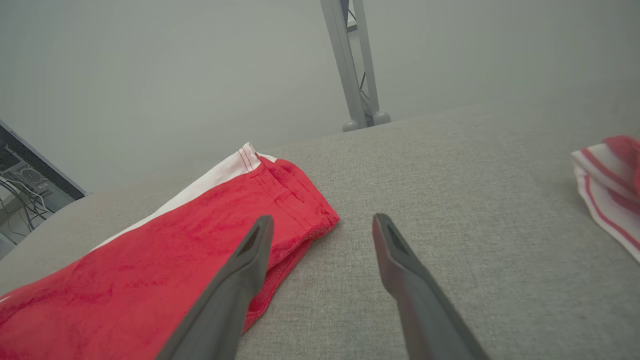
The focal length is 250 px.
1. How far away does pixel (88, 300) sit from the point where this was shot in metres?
0.190 meters
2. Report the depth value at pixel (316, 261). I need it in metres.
0.177 meters
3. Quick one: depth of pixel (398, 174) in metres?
0.224 meters
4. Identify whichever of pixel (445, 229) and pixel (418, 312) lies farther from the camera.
pixel (445, 229)
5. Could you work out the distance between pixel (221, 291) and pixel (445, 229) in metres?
0.148 meters
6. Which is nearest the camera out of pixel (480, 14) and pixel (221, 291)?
pixel (221, 291)
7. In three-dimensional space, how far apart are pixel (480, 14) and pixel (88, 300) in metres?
0.667 meters
